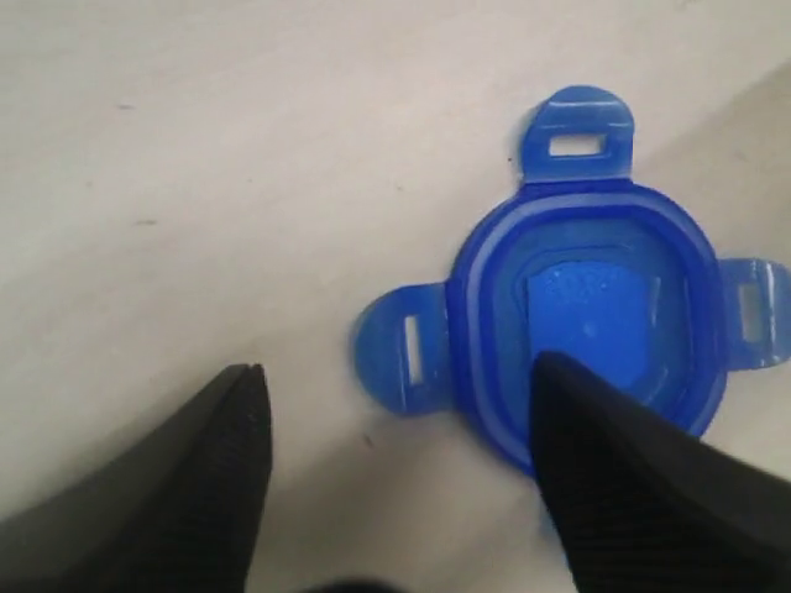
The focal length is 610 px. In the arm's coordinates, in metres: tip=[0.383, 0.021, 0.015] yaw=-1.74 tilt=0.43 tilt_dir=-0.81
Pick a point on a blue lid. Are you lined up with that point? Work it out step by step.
Blue lid: at (588, 268)
Where the gripper would land: (360, 390)
Gap right in the image ≈ 0.065 m
Gap up in the image ≈ 0.031 m
Image right, in the arm's axes = (cos(yaw), sin(yaw)) = (cos(-1.74), sin(-1.74)) = (-0.168, -0.986)
Image up, in the arm's axes = (-sin(yaw), cos(yaw)) = (0.986, -0.168)
Move = gap right × image right + gap up × image up = 0.065 × (-0.168, -0.986) + 0.031 × (0.986, -0.168) = (0.020, -0.069) m
Target = tip + move = (0.383, 0.021) + (0.020, -0.069) = (0.403, -0.048) m
Length of the move = √(0.020² + (-0.069)²) = 0.072 m
Lined up (within 0.02 m)? 0.072 ≥ 0.02, so no
